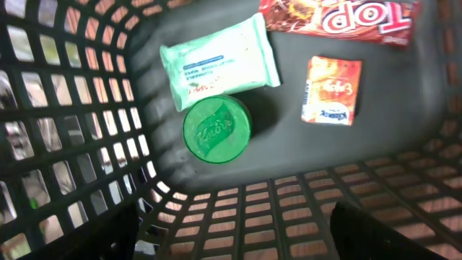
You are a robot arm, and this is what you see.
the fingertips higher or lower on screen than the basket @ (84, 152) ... lower
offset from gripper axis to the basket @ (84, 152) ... 13.1 centimeters to the left and 3.7 centimeters down
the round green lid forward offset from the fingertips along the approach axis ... 13.4 centimeters
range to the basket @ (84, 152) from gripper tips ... 17.3 centimeters
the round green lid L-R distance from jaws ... 1.4 centimeters to the left
